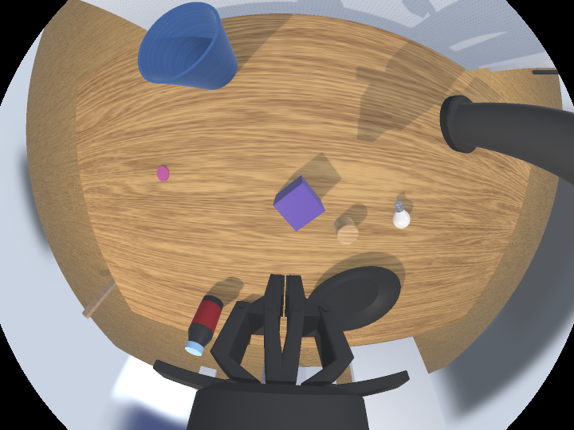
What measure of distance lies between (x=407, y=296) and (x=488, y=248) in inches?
10.13

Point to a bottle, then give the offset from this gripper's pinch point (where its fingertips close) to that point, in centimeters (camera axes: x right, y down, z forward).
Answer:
[203,324], offset (-13.9, 13.5, 14.0)

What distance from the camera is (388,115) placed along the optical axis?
0.644 feet

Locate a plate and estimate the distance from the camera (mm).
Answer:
(359, 295), 309 mm

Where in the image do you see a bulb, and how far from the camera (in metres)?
(400, 216), 0.228 metres

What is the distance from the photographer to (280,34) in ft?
0.526

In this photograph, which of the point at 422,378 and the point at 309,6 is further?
the point at 422,378

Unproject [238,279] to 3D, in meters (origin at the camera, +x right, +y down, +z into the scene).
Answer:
(-0.082, 0.109, 0.305)

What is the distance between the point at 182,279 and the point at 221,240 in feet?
0.455

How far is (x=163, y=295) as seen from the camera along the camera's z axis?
34.4 centimetres

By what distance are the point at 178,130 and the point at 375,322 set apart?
0.518 metres

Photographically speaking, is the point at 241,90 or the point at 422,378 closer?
the point at 241,90

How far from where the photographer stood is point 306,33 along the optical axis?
158 mm

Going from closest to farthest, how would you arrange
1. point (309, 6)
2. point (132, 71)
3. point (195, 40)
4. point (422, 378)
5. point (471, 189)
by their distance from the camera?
point (195, 40), point (132, 71), point (471, 189), point (309, 6), point (422, 378)

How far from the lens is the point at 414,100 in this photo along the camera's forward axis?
0.601ft

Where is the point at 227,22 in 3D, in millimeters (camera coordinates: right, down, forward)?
(-78, -252, 150)

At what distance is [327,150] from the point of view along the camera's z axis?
0.722 feet

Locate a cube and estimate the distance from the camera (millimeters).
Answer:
[298, 203], 205 millimeters

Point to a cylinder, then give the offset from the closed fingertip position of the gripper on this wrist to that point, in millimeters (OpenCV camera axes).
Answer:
[345, 230], offset (74, -30, 106)

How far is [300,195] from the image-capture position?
201mm

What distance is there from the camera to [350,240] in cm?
23.5

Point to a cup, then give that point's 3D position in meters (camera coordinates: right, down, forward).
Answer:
[188, 49], at (-0.113, -0.190, 0.139)

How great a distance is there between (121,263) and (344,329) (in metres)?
0.517
